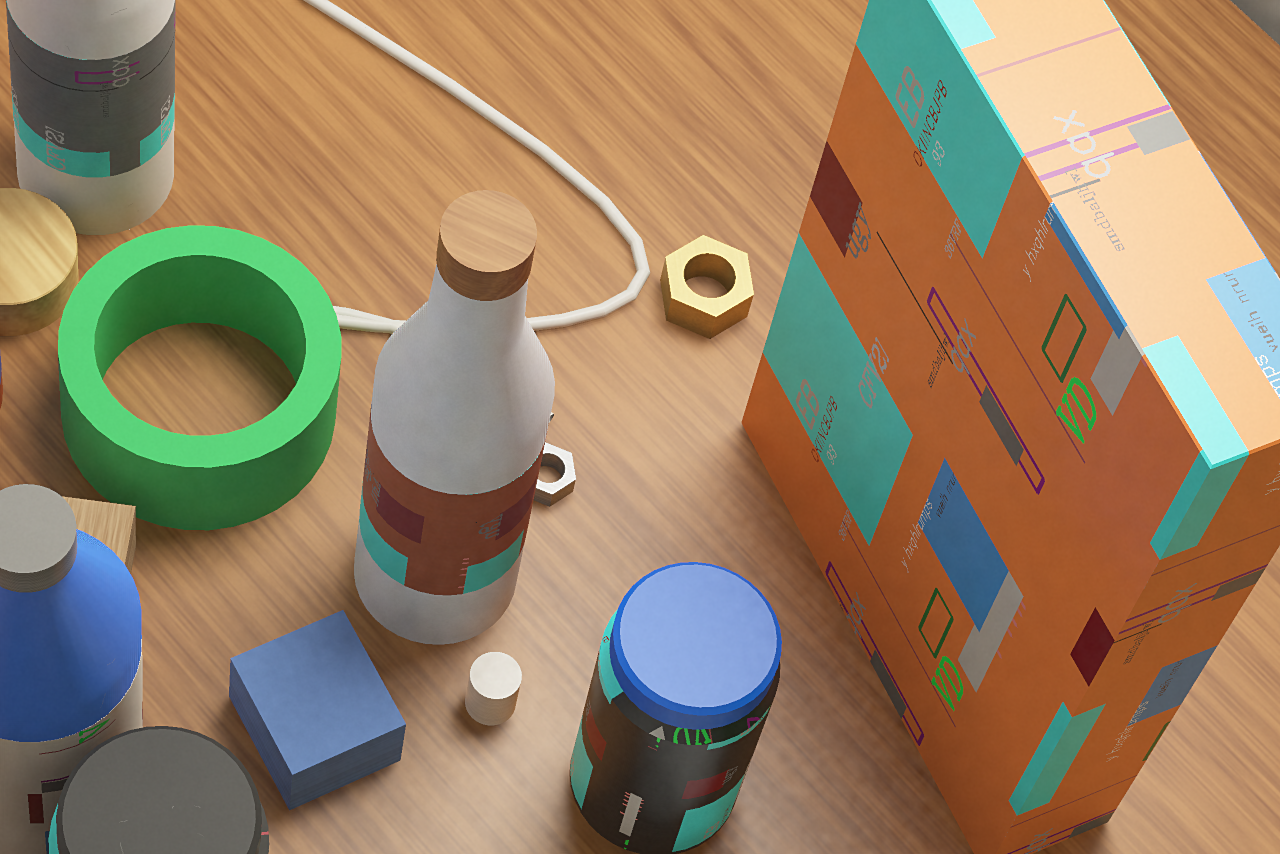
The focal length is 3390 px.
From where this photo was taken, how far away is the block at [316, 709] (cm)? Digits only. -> 118
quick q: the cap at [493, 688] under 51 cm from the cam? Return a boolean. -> False
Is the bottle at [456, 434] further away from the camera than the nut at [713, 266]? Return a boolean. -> False
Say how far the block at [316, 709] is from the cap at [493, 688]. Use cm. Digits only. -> 6
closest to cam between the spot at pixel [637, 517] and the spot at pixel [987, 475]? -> spot at pixel [987, 475]
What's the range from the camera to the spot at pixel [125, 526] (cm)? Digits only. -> 120
